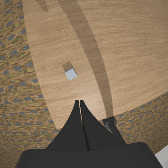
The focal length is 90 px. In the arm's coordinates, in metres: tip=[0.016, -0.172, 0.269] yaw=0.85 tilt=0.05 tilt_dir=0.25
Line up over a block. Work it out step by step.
Block: at (71, 74)
Where the gripper would land: (73, 73)
Offset right in the picture: about -0.010 m
Offset up in the picture: about -0.005 m
Picture right, in the arm's axes = (cos(yaw), sin(yaw)) = (cos(0.85), sin(0.85)) = (0.660, 0.751)
Picture up, in the arm's axes = (-sin(yaw), cos(yaw)) = (-0.751, 0.660)
Move = offset right * picture right + offset up * picture up = -0.010 * (0.660, 0.751) + (-0.005) * (-0.751, 0.660) = (-0.003, -0.011) m
Target = tip + move = (0.016, -0.172) + (-0.003, -0.011) = (0.013, -0.183) m
Length of the move = sqrt((-0.003)^2 + (-0.011)^2) = 0.011 m
Lined up before moving (within 0.02 m)? 0.011 < 0.02, so yes
